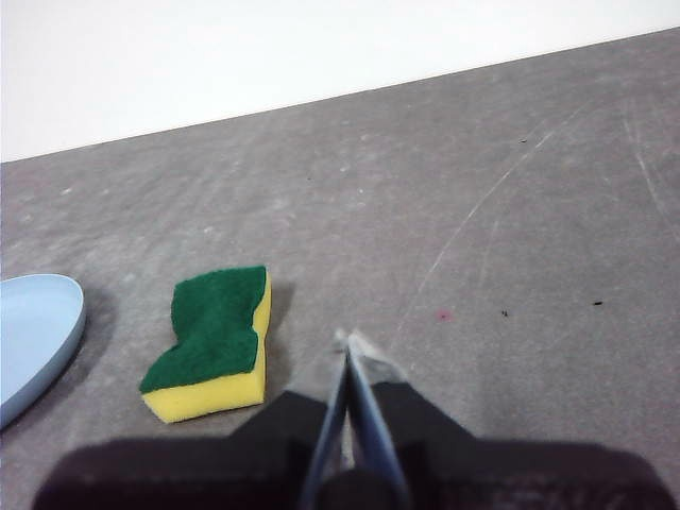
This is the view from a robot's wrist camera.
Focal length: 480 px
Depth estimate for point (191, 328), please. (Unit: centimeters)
It's roughly 30 cm from the lens.

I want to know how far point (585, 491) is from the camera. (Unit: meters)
Looks like 0.05 m.

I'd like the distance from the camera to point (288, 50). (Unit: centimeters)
Roughly 73 cm from the viewpoint.

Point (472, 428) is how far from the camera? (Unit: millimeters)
About 237 mm from the camera.

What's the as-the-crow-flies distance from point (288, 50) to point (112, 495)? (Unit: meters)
I get 0.76 m.

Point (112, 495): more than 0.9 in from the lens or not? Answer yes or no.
Yes

